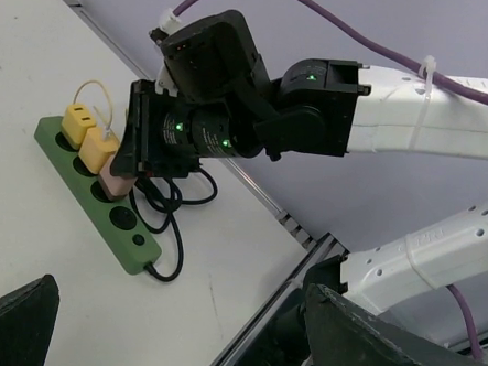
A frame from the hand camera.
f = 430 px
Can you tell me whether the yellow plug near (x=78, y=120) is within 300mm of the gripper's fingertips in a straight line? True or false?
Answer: False.
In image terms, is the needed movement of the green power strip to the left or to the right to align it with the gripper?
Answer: Right.
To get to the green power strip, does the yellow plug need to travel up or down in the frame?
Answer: Down.
